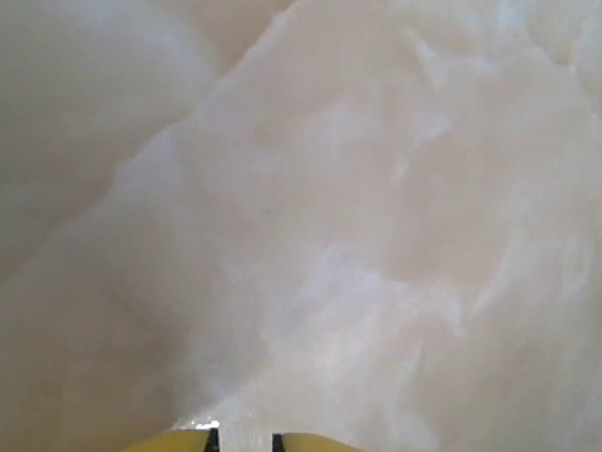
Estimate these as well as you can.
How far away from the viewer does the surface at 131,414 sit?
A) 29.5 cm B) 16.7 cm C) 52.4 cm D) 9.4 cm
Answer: D
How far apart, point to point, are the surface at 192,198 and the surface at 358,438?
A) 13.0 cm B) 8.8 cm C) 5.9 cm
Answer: C
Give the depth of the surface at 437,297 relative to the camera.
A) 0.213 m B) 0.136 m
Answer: B
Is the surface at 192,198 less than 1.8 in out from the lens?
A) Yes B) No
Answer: B
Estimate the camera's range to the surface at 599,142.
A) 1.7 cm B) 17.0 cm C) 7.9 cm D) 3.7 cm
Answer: B
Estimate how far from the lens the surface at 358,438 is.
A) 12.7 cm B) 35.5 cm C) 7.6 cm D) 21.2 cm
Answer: A
